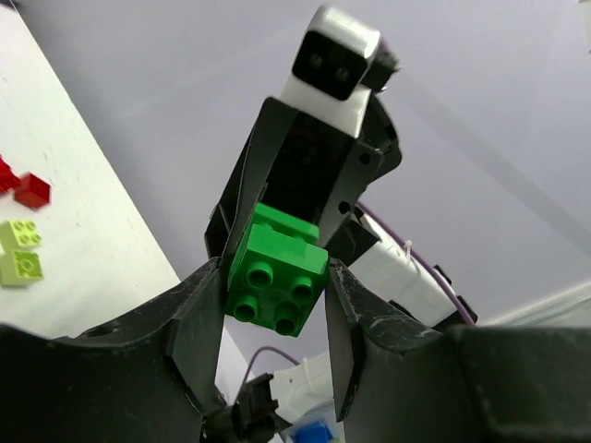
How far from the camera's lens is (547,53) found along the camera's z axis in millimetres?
688

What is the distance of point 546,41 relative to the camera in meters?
0.682

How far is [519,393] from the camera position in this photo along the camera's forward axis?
3.0cm

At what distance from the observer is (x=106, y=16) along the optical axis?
0.673 metres

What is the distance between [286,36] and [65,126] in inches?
16.98

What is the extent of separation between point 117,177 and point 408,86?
0.588 meters

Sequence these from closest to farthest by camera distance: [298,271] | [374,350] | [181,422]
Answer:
1. [374,350]
2. [181,422]
3. [298,271]

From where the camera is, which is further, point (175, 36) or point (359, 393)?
point (175, 36)

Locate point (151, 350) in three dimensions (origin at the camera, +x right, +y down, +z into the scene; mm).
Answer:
(-25, 23, 67)

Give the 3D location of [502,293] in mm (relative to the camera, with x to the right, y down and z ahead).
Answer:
(486, 155, 816)

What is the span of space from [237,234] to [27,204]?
385 millimetres

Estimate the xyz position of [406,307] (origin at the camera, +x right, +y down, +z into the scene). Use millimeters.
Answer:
(145, 102, 445)

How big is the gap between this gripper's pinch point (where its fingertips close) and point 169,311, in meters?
0.066

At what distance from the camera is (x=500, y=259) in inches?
31.30

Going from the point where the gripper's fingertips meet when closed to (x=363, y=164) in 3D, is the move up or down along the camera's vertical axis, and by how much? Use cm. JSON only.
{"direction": "up", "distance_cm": 5.4}

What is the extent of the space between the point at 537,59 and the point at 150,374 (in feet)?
2.868

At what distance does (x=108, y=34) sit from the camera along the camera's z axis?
0.682 metres

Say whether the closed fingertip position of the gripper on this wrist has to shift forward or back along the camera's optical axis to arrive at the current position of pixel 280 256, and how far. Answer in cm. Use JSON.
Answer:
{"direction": "back", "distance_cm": 2.1}

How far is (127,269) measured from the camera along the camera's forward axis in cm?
59.6

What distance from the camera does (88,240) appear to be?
0.529m

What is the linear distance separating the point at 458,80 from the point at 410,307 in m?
0.491

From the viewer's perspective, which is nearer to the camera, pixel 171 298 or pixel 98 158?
pixel 171 298

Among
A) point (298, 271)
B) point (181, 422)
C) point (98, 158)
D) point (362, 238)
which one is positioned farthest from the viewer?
point (98, 158)

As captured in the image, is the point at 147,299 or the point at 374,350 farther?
the point at 147,299

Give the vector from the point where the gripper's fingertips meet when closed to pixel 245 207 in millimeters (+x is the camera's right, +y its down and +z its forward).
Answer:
(-19, -27, 52)

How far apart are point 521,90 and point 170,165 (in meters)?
0.718

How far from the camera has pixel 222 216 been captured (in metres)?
0.230
